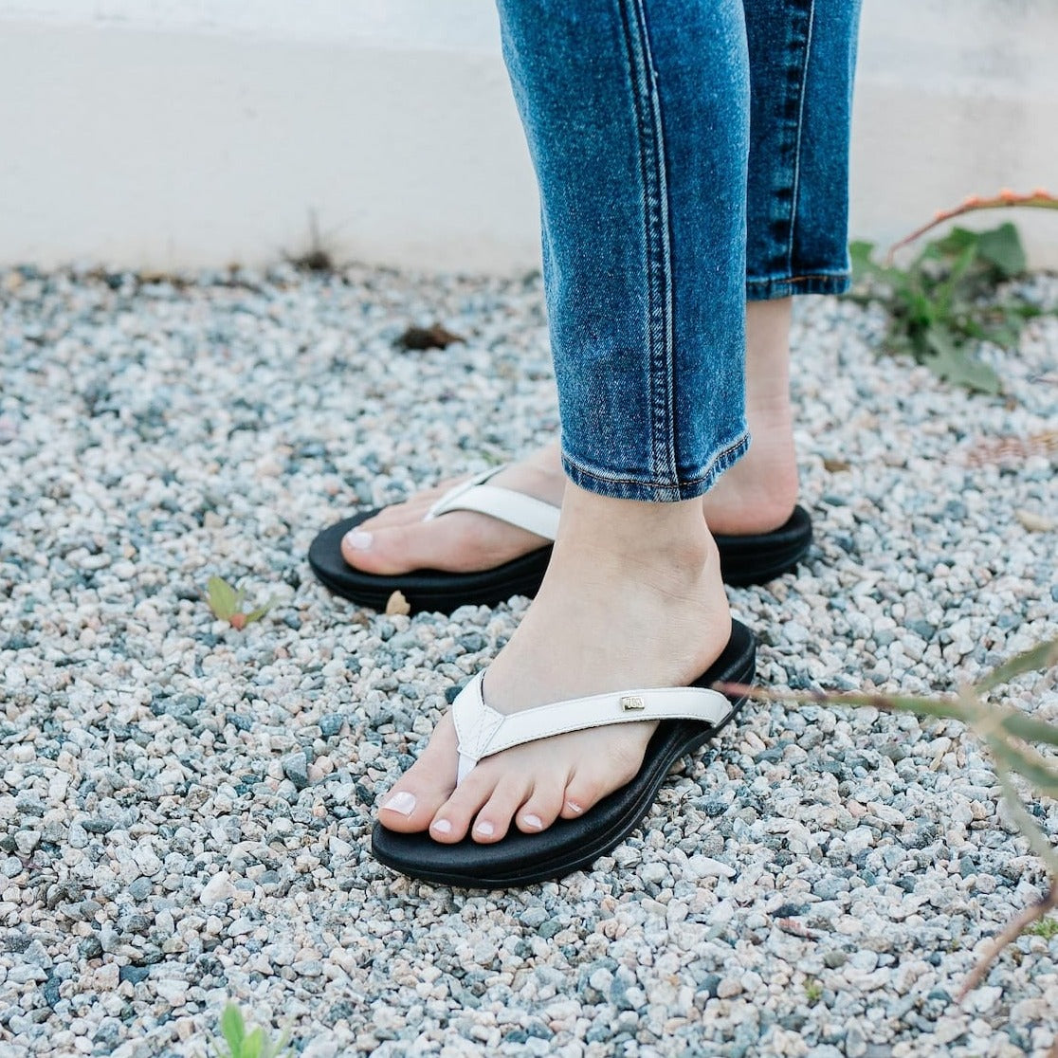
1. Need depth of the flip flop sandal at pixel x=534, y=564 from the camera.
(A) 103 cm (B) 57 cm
A
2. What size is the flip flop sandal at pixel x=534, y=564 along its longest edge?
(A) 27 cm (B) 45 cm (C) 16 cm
A
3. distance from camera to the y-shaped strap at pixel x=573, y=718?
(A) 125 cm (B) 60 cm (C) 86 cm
C
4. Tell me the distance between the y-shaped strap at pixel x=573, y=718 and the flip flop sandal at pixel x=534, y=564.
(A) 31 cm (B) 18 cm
B
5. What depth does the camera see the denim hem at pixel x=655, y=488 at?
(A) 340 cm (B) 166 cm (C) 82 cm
C
